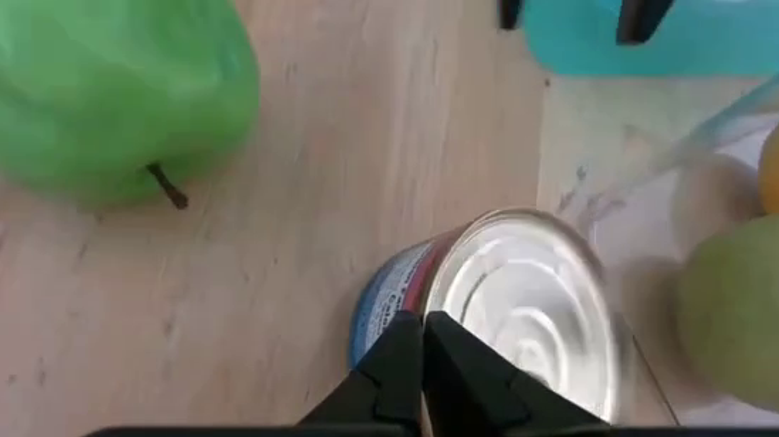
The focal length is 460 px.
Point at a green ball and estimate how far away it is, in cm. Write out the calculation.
Pixel: (751, 285)
Edge pixels: (751, 222), (751, 403)
Span in the image = 403 − 222 = 181 px
Actual span ≈ 7.4 cm
Depth = focal length × actual span ÷ span in the image = 460 × 7.4 ÷ 181 = 18.8 cm
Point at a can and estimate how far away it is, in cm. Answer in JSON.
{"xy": [508, 273], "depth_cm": 13.7}
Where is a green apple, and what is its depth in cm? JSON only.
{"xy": [90, 88], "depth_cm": 10.3}
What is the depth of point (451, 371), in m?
0.075
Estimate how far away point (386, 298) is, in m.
0.142
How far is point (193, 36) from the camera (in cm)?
11.5
